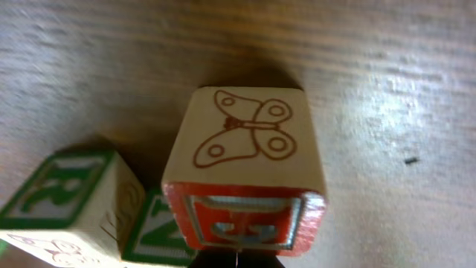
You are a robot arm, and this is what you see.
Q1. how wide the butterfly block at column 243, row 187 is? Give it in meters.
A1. approximately 0.030 m

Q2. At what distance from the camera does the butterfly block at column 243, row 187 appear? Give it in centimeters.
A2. approximately 4.4 cm

